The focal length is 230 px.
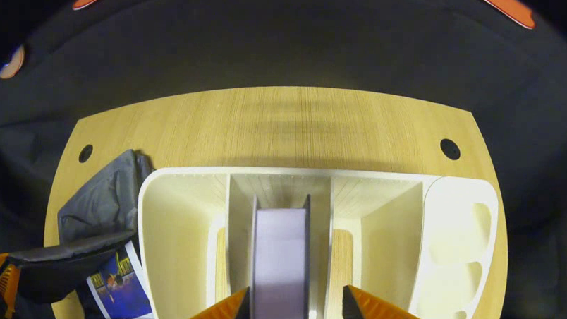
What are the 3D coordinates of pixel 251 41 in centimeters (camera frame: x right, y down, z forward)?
(-5.4, -23.0, 32.8)

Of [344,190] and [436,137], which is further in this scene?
[436,137]

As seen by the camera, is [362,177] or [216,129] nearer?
[362,177]

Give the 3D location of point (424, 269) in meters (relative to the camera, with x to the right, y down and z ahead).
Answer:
(0.129, 0.106, 0.150)

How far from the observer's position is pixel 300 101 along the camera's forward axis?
44.0 cm

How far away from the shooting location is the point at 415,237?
175mm

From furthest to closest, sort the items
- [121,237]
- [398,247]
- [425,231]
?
[121,237] → [398,247] → [425,231]

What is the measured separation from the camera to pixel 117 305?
0.709 feet

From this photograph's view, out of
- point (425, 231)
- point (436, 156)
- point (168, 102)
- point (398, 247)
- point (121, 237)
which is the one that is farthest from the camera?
point (168, 102)

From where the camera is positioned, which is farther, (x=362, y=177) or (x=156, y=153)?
(x=156, y=153)

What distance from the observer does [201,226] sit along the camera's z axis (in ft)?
0.951

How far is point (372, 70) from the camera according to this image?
1.264ft

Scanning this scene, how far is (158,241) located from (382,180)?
0.741 feet

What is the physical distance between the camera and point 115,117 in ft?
1.500

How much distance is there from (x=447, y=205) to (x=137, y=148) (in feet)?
1.708

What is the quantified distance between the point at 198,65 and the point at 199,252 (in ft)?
1.225

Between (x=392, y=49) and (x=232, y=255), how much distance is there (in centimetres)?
41.8

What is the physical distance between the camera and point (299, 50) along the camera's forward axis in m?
0.351

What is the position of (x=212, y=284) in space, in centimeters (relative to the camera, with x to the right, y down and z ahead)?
(-11.3, 21.1, 28.2)

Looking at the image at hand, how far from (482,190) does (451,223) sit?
0.182 ft

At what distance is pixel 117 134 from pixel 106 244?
30.0 cm

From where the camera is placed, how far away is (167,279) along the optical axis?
18.8 cm

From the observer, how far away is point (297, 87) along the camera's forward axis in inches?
18.08
